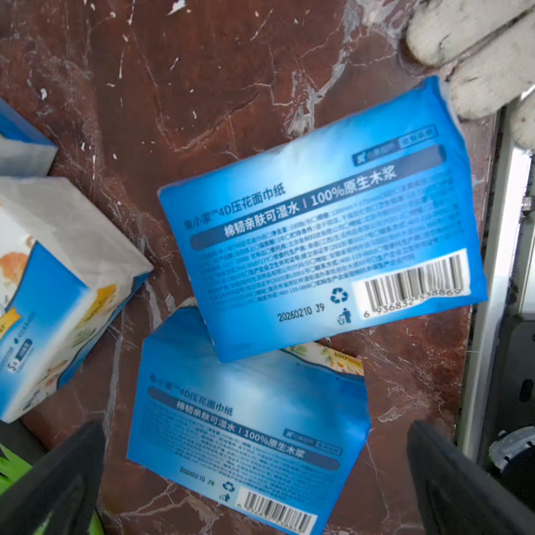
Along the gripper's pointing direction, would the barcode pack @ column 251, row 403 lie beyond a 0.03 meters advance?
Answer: Yes.
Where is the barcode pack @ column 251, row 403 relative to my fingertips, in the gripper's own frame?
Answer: Left by 0.005 meters, down by 0.045 meters, forward by 0.050 meters.
